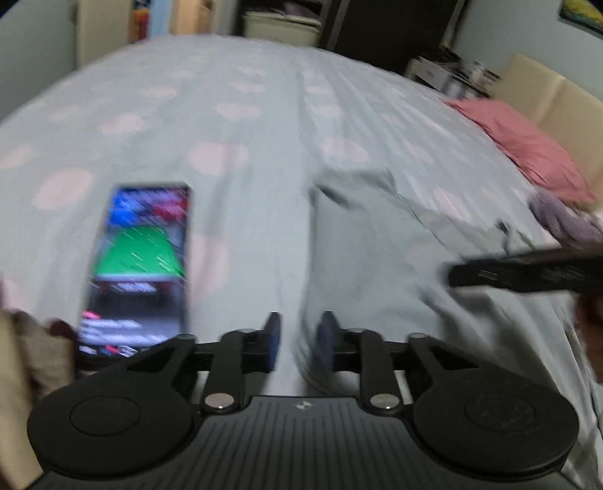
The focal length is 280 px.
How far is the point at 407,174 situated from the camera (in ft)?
1.43

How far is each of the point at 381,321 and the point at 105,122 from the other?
48.7 centimetres

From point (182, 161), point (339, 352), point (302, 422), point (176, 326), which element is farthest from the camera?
point (182, 161)

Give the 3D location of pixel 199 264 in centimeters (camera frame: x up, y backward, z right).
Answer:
(-0.9, -22.4, -8.8)

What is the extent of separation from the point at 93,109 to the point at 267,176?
15.58 inches

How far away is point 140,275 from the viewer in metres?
0.19

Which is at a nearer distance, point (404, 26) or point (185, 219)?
point (185, 219)

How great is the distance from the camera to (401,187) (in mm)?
398

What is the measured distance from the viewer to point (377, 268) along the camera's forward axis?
257 millimetres

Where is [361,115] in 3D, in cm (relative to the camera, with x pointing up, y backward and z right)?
(30.4, -56.8, 12.5)

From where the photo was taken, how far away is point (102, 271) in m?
0.19

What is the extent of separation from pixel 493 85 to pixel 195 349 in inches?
86.22

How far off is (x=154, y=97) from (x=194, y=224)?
0.38m

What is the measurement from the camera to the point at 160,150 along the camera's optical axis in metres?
0.32

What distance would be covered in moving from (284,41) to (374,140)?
2.07 m

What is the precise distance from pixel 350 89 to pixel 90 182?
71.7 cm

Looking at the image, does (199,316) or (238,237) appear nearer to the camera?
(199,316)

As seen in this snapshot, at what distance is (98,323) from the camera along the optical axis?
0.16 m

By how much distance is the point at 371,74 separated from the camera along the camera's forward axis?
1.02 metres

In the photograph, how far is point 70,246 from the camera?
0.19 meters

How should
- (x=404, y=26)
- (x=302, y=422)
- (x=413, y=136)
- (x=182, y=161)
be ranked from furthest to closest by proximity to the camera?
1. (x=404, y=26)
2. (x=413, y=136)
3. (x=182, y=161)
4. (x=302, y=422)

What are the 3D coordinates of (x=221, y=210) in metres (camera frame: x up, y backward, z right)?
(0.042, -0.270, -0.083)

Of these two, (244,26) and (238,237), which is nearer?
(238,237)
